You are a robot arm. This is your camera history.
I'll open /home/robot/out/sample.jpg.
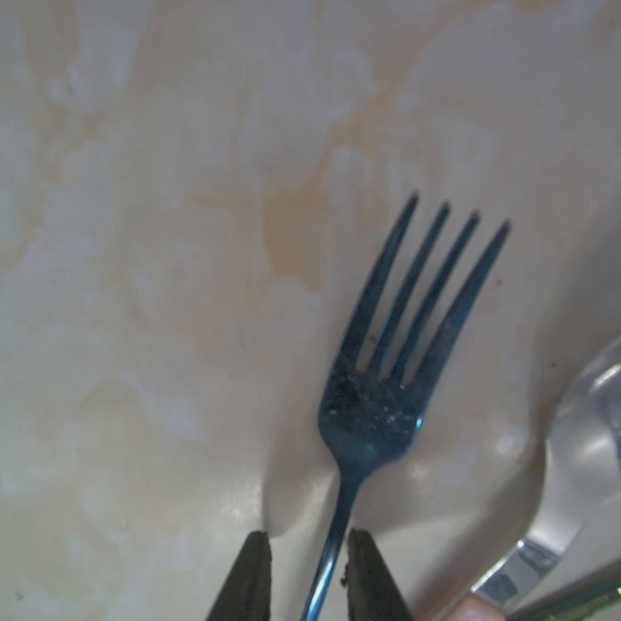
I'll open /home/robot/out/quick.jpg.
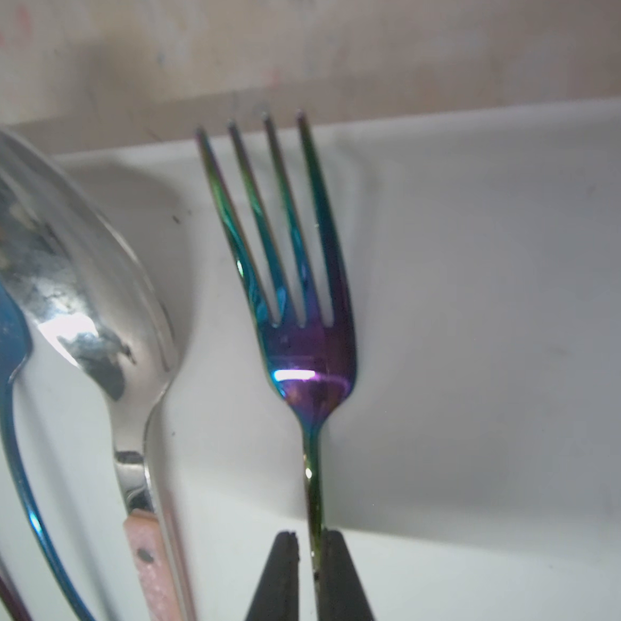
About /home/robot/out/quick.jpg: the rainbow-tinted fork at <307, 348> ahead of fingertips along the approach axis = 6 mm.
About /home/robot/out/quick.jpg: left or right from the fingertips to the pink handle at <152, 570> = Left.
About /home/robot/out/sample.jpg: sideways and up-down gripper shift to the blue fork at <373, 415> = Right: 8 mm and up: 32 mm.
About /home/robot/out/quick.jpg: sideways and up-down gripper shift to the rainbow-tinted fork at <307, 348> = Left: 7 mm and up: 48 mm.
